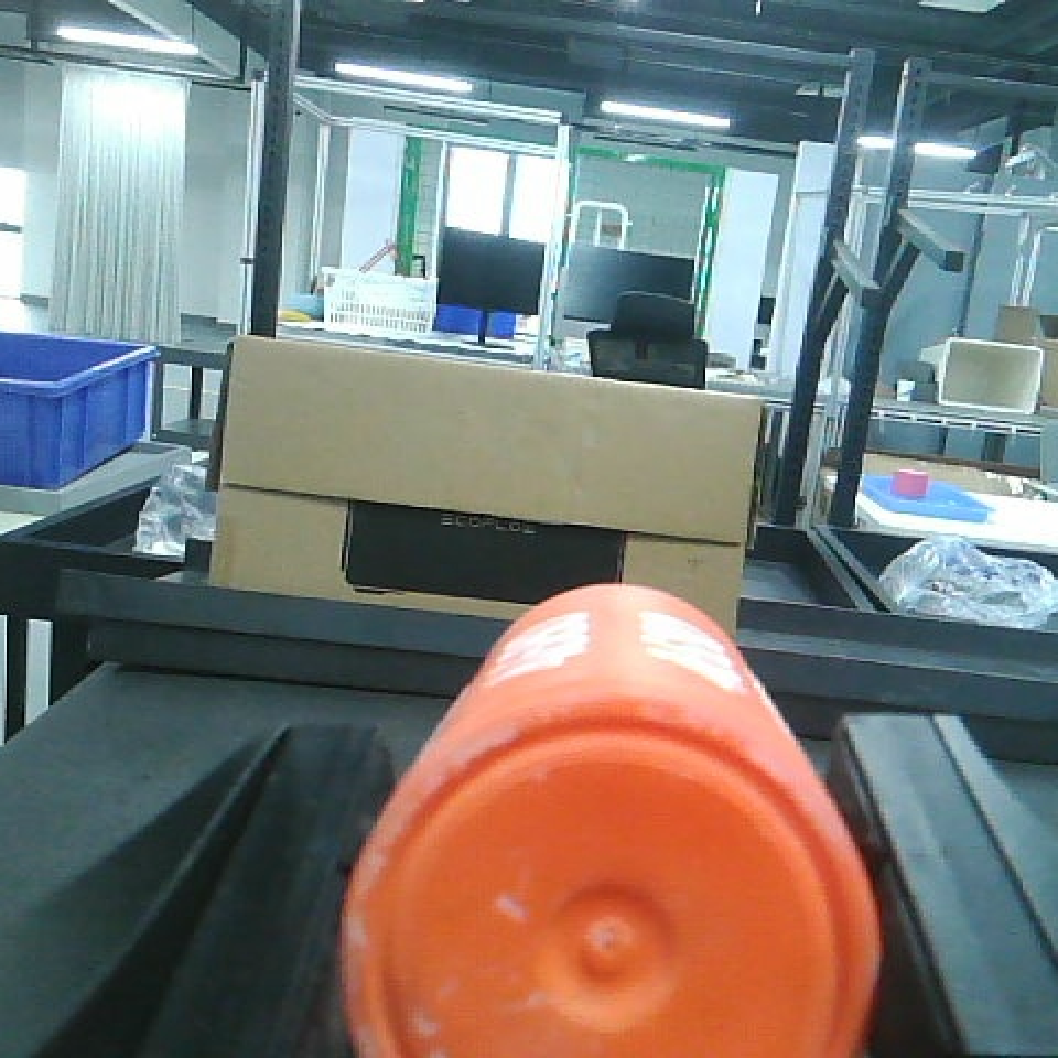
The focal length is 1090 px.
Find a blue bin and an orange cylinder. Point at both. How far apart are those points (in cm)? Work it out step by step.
Blue bin: pixel (36, 408), depth ≈ 137.5 cm
Orange cylinder: pixel (609, 869), depth ≈ 8.3 cm
Gap in the image plane ≈ 70.7 cm
Depth gap = 137.5 - 8.3 = 129.2 cm
Distance = sqrt(gap in the image plane^2 + depth gap^2) = sqrt(70.7^2 + 129.2^2) = 147.3 cm
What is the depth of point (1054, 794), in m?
0.898
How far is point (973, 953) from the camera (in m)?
0.073
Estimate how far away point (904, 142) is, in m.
1.688
